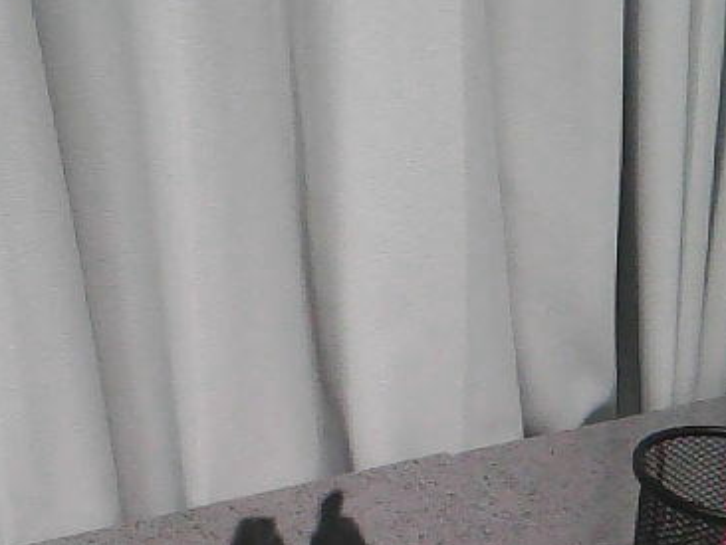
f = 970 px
<question>From the camera, how far is the spot at (288,258)? [centimeters] Just the number.</question>
<answer>59.4</answer>
<question>Which of these is closer to the viewer: the spot at (594,22) or the spot at (411,40)?</question>
<answer>spot at (411,40)</answer>
<question>Along the viewing direction, how far away is the spot at (556,474)? [centimeters] Just the number.</question>
<answer>64.0</answer>
<question>closer one? the spot at (532,294) / the spot at (332,42)</question>
<answer>spot at (332,42)</answer>
<question>Roughly how far is the spot at (594,22) from the spot at (332,42) in the actual scene? [centimeters] Just the number.</question>
<answer>18.8</answer>
<question>Give me the depth of the spot at (229,30). [centimeters] Just the number.</question>
<answer>52.2</answer>
